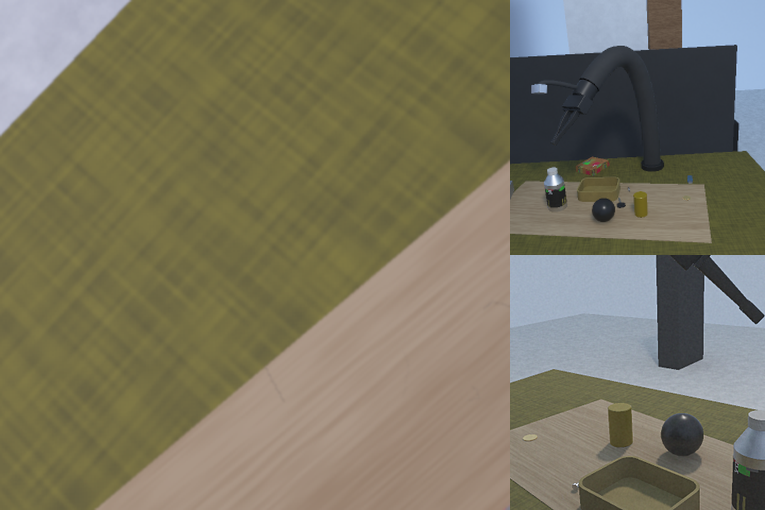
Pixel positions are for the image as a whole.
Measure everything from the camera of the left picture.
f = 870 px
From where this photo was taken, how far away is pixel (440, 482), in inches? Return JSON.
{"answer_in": 13.7}

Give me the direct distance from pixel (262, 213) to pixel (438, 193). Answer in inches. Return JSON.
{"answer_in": 3.2}

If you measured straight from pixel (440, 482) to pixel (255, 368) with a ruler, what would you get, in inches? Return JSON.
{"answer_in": 3.7}

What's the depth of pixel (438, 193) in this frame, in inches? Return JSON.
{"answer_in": 15.2}

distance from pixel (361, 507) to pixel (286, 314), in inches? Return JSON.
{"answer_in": 3.5}

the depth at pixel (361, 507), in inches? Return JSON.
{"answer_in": 13.9}

